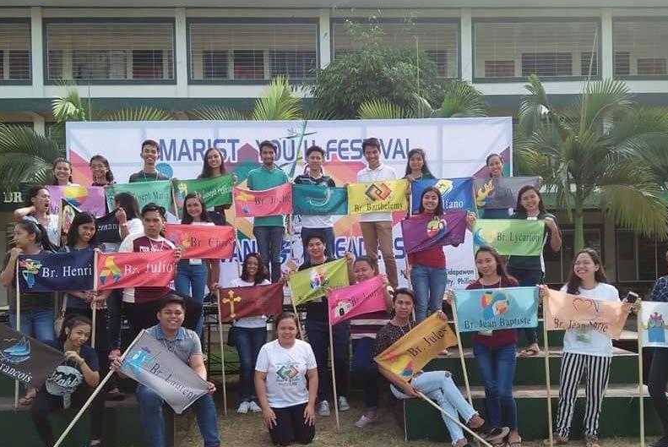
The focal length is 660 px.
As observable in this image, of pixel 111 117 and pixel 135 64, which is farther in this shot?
pixel 135 64

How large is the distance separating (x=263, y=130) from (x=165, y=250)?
3.98 metres

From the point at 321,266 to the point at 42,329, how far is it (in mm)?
2759

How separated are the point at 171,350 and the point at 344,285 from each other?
2020 millimetres

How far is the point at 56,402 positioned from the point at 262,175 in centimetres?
370

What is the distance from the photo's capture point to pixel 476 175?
991cm

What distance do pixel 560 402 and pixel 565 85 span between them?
14.9 m

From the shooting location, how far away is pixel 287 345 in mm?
6122

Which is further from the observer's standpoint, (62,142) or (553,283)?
(553,283)

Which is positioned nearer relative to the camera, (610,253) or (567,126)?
(567,126)

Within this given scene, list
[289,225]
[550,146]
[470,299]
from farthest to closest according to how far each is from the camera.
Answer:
[550,146]
[289,225]
[470,299]

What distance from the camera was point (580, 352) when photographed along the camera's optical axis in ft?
18.8

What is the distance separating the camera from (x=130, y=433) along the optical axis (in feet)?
19.8

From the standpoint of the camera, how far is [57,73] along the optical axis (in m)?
18.8

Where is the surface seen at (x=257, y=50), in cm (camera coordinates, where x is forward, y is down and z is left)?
(1905, -494, 219)

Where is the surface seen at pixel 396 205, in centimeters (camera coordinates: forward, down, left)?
(817, -22, -77)

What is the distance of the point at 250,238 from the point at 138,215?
2.78 m

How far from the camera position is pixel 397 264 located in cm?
978

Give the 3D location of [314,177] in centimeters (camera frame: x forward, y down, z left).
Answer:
(835, -57, 24)

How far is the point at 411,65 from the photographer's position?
14.0 metres

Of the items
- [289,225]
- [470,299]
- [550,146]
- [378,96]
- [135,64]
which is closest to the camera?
[470,299]

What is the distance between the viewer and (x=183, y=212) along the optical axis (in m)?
7.48

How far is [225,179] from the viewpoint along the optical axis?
8413 millimetres
